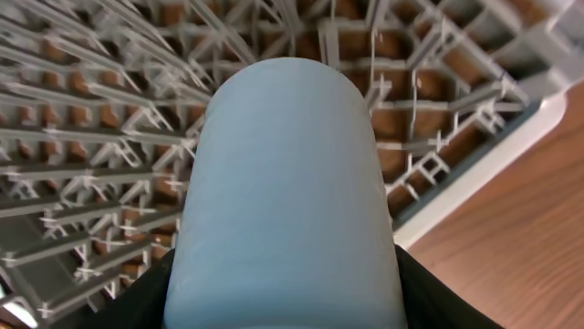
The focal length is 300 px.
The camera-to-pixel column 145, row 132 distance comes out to 0.313 metres.
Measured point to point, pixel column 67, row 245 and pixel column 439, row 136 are 0.376 metres apart.
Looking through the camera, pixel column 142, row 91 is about 0.315 metres away.
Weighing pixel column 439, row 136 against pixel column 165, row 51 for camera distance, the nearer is pixel column 439, row 136.
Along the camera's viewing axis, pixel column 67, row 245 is 0.299 metres out.
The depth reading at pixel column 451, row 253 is 0.275 metres.
